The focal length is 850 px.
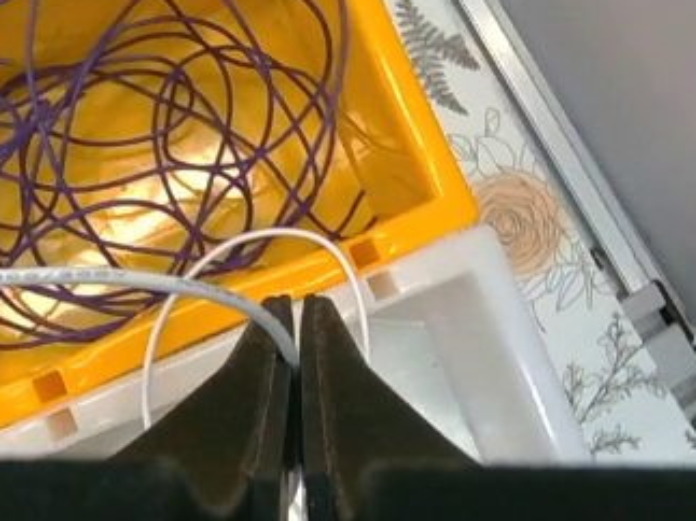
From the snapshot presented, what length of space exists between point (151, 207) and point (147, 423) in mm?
87

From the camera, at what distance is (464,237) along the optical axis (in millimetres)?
233

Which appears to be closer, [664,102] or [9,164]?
[9,164]

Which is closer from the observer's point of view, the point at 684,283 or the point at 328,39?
the point at 328,39

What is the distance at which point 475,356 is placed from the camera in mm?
260

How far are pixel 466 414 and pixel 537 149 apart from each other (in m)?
0.117

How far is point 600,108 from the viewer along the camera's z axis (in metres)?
0.350

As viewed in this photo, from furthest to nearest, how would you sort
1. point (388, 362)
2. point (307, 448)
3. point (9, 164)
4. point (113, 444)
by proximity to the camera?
point (388, 362)
point (9, 164)
point (113, 444)
point (307, 448)

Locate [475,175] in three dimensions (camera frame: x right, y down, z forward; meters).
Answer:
(0.047, -0.032, 0.320)

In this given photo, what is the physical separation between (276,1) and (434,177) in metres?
0.102

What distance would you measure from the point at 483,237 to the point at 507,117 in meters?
0.105

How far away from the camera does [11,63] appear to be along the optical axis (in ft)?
0.788

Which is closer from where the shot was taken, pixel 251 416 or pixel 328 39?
pixel 251 416

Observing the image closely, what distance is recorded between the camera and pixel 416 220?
0.233m

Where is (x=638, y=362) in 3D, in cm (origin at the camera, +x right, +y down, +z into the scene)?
(10.8, 3.8, 32.3)

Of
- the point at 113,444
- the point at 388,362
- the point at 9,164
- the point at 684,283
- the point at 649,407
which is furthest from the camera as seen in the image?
the point at 684,283

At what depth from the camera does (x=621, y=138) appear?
13.69 inches

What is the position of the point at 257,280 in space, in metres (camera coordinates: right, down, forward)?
(-0.024, 0.005, 0.225)

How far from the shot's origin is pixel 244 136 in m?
0.299

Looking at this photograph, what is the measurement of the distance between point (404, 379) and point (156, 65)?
14.0cm

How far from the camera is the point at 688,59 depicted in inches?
11.29

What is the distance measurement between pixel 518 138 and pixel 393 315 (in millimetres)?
85

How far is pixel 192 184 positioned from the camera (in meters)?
0.293
